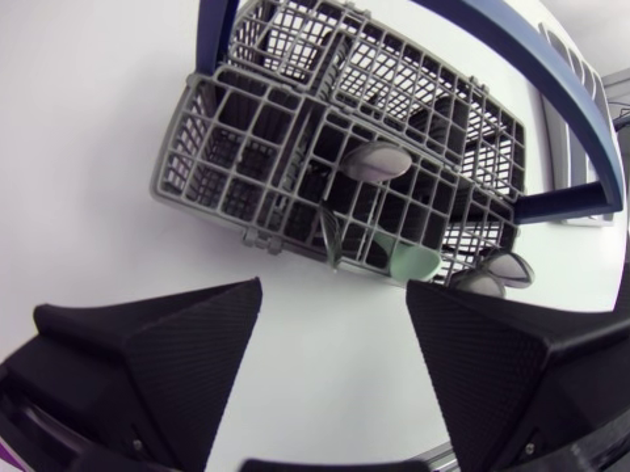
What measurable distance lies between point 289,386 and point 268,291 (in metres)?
0.096

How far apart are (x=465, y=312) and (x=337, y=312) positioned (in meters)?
0.207

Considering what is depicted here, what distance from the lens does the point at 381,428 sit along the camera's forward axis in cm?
28.5

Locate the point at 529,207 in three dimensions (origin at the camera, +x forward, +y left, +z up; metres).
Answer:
(0.158, -0.140, 0.016)

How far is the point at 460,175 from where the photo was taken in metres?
0.160

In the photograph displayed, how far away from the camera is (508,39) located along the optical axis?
0.051m

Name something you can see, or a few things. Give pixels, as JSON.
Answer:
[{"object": "grey mesh cutlery basket", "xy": [271, 157]}]

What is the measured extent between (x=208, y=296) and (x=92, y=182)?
0.735 ft

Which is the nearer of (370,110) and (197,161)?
(197,161)

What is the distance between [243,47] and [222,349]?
0.444ft

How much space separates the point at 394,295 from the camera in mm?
284

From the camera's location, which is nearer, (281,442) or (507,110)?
(507,110)

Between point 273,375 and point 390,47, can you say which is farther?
point 273,375

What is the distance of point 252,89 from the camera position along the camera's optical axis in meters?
0.133

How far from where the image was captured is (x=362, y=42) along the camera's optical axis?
0.474 feet

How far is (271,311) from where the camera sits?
253 mm

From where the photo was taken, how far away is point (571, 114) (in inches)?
2.46

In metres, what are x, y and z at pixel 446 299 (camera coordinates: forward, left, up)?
(0.080, -0.038, -0.019)
